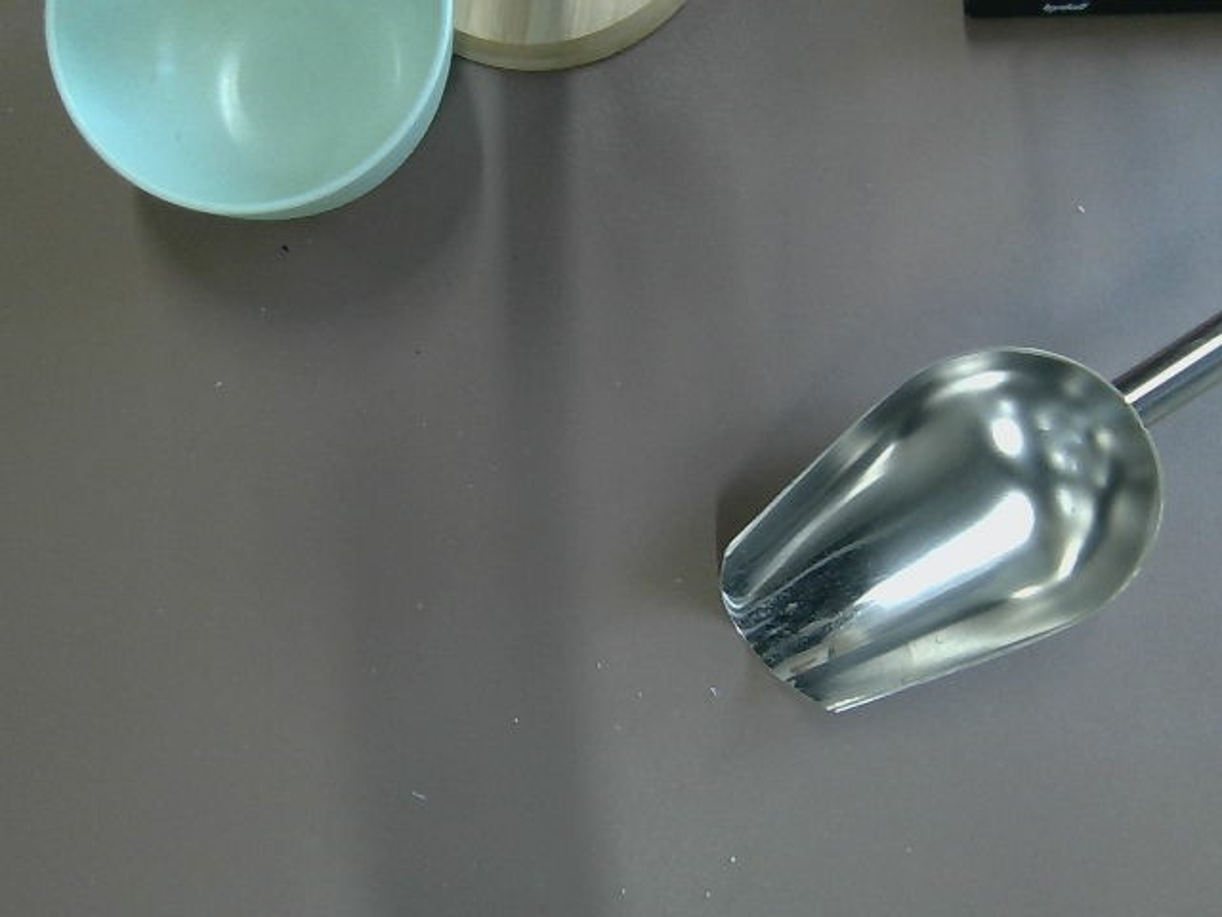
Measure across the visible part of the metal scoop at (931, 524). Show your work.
Actual size ≈ 14.8 cm
Edge pixels: (728, 610), (1149, 433)
Size in pixels = sqrt((1149 - 728)^2 + (610 - 433)^2) = 457 px
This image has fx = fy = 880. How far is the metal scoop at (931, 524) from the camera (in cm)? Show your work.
Depth = focal length * actual size / size in pixels = 880 * 14.8 / 457 = 28.5 cm
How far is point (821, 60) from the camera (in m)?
0.329
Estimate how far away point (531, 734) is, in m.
0.331
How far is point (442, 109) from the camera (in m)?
0.335
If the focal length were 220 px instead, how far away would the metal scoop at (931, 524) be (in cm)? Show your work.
Depth = focal length * actual size / size in pixels = 220 * 14.8 / 457 = 7.1 cm
